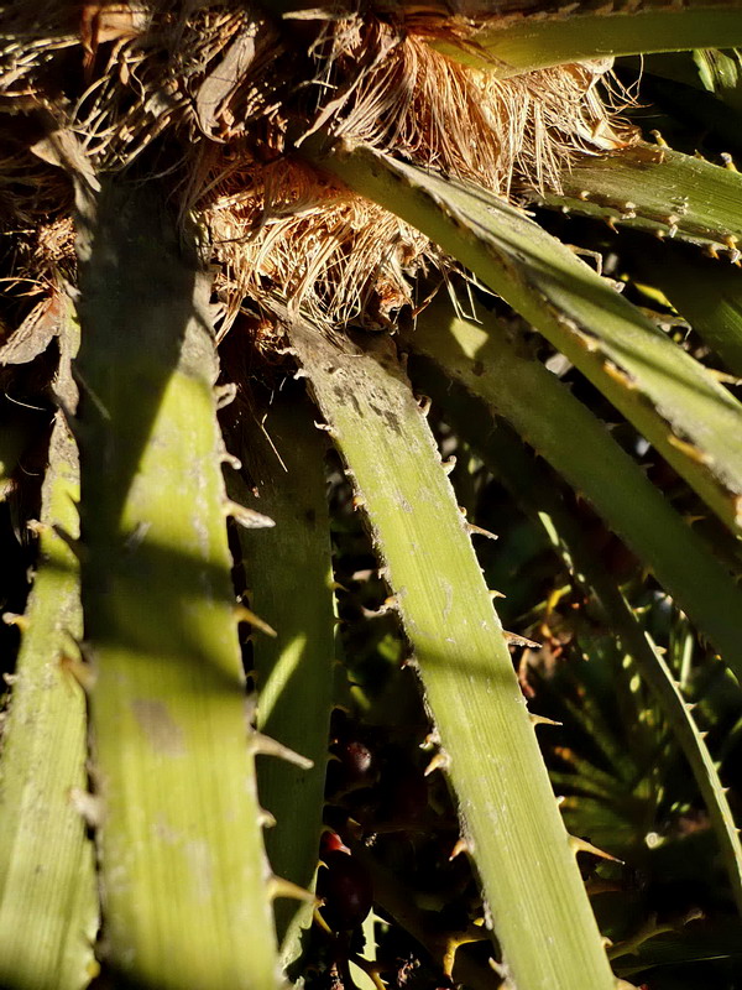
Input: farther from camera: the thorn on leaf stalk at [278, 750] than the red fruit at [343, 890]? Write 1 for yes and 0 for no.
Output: 0
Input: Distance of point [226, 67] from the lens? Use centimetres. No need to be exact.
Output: approx. 31 cm
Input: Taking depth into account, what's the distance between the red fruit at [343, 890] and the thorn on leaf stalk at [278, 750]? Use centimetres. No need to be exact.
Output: approx. 12 cm
